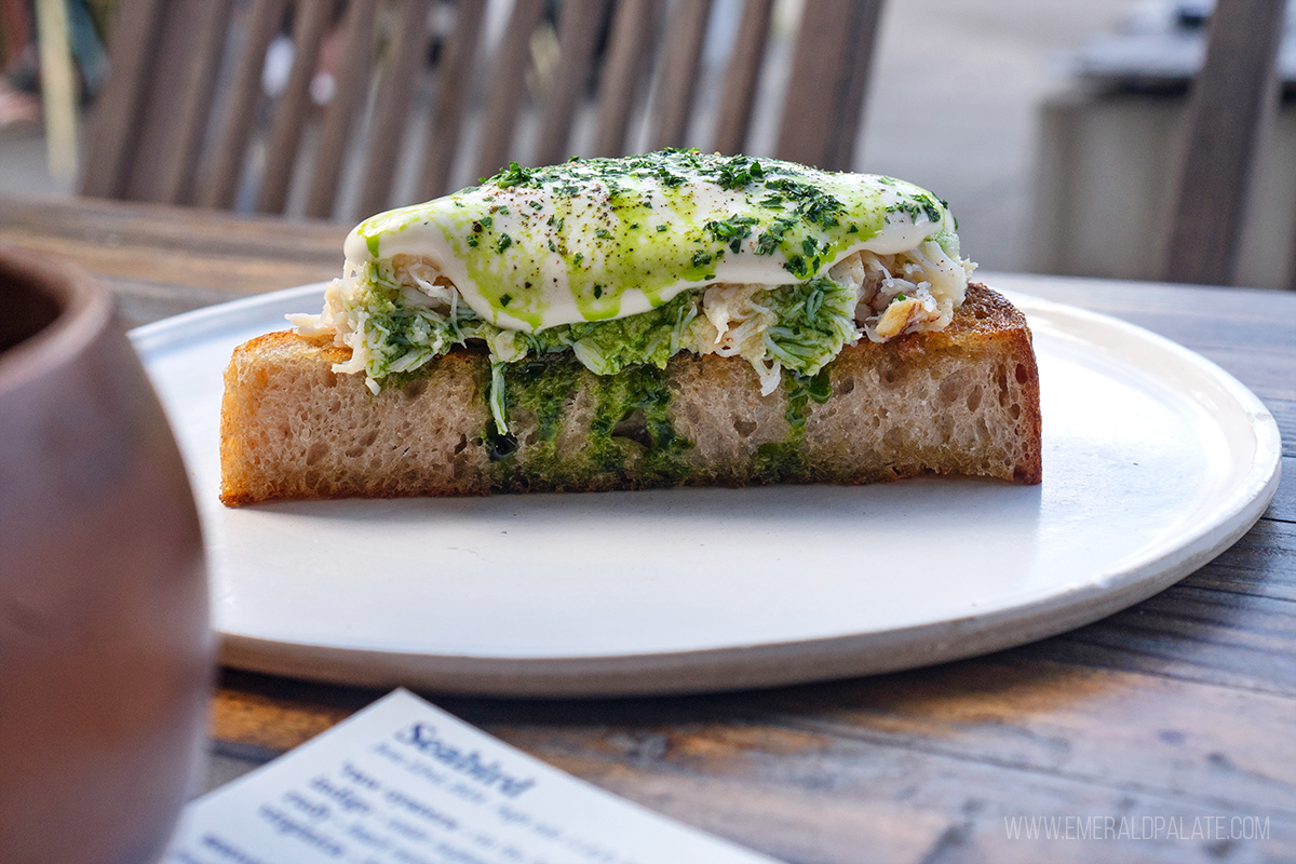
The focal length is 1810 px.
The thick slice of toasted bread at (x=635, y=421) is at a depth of 0.352m.
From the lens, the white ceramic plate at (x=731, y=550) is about 0.308m away.
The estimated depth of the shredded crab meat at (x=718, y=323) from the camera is 0.337m.
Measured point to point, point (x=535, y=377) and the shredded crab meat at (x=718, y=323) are 0.038m apart.
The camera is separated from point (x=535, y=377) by 0.348m.
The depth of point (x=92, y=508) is 0.199m.
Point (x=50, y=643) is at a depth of 0.198m.
